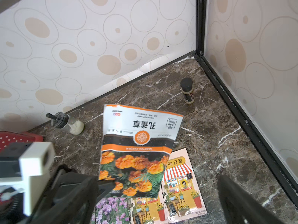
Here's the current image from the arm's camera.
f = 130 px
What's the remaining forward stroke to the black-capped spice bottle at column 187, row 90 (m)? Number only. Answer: 0.343
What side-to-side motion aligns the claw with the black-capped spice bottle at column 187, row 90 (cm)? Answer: right 9.8
